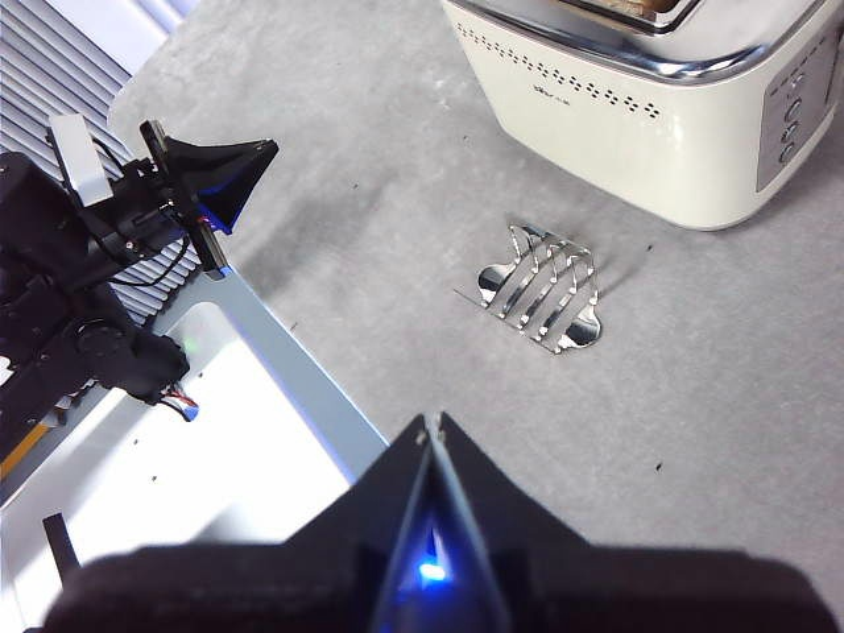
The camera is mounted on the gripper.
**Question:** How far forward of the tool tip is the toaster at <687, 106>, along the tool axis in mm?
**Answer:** ~227 millimeters.

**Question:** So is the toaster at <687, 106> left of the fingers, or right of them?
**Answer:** Right.

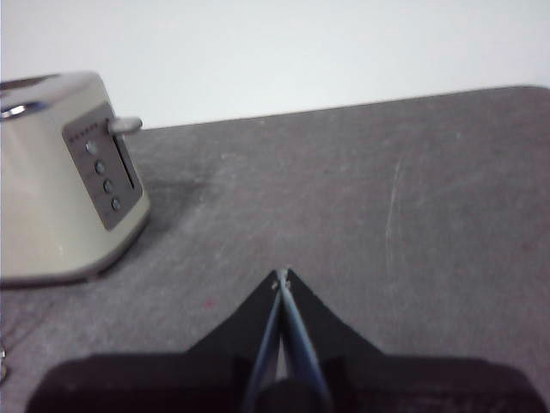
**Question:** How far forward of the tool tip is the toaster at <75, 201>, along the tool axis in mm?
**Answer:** ~220 millimeters.

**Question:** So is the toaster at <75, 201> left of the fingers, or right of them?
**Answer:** Left.

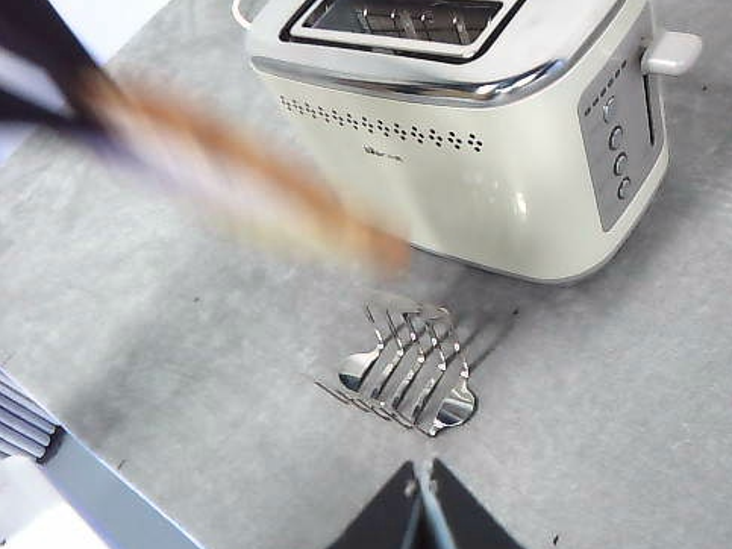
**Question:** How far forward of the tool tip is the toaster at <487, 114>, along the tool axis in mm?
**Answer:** ~261 millimeters.

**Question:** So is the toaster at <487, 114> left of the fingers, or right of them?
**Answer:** Right.

